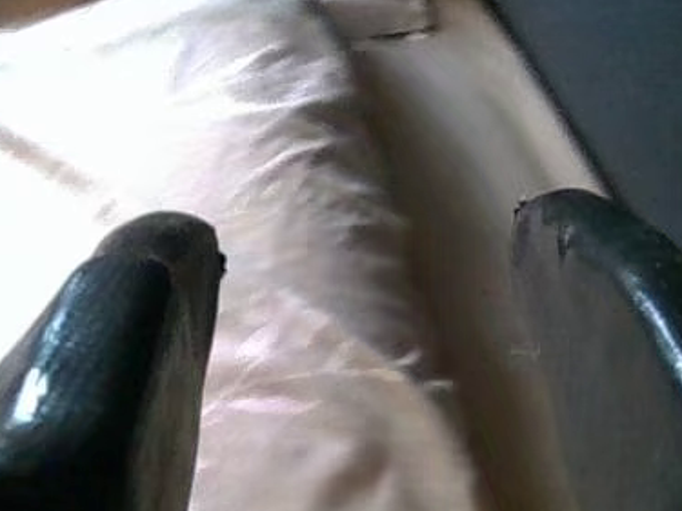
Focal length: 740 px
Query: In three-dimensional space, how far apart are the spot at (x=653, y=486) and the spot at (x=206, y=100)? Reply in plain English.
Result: Straight line: 42.5 cm.
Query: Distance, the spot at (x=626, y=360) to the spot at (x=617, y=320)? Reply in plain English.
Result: Close to 0.4 cm.
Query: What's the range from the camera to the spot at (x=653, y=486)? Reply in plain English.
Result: Looks like 6.4 cm.
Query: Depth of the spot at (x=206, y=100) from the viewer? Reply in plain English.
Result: 45.9 cm.
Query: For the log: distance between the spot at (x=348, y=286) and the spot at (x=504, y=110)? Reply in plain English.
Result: Around 33.8 cm, point to point.
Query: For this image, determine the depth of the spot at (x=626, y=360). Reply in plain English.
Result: Looks like 6.8 cm.
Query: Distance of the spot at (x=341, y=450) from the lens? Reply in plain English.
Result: Approximately 26.3 cm.
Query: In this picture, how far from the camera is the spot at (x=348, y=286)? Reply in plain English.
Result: Around 33.8 cm.
